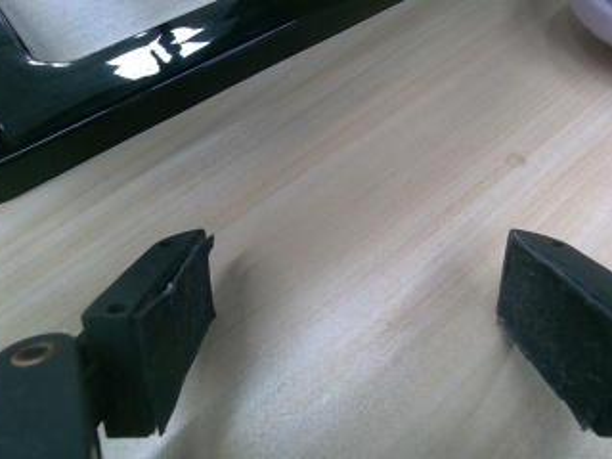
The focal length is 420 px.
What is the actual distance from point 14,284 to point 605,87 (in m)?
0.196

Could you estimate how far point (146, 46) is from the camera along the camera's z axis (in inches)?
5.35

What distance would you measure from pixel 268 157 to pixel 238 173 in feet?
0.035

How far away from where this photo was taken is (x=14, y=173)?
11.7cm

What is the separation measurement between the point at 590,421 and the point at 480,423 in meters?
0.031

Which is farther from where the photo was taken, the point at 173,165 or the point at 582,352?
the point at 173,165

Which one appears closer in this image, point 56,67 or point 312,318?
point 312,318

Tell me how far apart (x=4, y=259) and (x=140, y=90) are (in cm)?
6.1

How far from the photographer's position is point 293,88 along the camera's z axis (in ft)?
0.470

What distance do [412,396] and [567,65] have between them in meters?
0.132

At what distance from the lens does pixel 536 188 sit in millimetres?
122

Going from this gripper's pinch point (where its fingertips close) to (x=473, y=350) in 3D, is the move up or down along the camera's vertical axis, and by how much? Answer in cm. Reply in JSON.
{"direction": "down", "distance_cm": 2.2}

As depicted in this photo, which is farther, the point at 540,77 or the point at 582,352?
the point at 540,77

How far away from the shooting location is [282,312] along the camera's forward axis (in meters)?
0.106

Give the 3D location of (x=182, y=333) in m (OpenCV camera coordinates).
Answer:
(-0.023, 0.019, 0.076)

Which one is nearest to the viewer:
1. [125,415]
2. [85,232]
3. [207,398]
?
[125,415]

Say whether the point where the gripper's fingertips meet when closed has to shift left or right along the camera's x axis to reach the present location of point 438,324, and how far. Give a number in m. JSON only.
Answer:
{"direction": "right", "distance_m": 0.021}

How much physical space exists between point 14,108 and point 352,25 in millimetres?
118

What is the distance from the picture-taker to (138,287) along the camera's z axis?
0.224 ft

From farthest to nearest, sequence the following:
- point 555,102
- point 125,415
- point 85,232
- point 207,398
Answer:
point 555,102
point 85,232
point 207,398
point 125,415

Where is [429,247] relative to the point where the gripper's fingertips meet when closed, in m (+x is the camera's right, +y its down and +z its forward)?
(0.022, -0.003, 0.000)

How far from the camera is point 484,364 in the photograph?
3.87 inches

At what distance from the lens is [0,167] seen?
0.375 ft

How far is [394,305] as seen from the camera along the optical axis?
10.6cm

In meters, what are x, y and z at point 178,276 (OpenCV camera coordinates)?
(-0.023, 0.008, 0.075)

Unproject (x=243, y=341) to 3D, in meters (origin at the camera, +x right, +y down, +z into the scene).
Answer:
(-0.015, 0.027, 0.102)

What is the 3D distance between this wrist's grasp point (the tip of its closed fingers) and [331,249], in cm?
0.6
